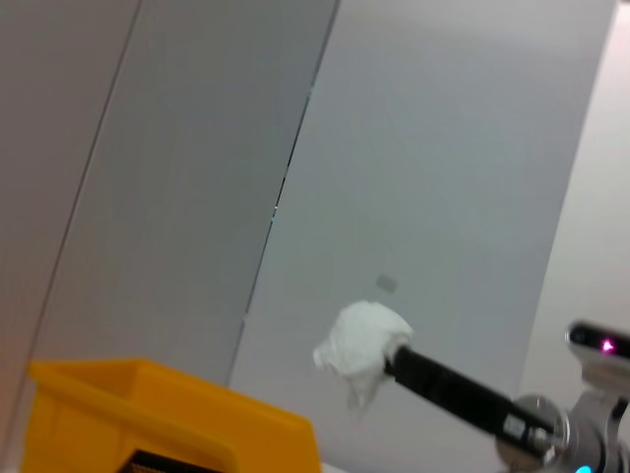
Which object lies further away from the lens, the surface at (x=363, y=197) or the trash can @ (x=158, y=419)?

The surface at (x=363, y=197).

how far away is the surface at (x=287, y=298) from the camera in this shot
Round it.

90 centimetres.

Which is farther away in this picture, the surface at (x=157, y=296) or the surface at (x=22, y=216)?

The surface at (x=157, y=296).

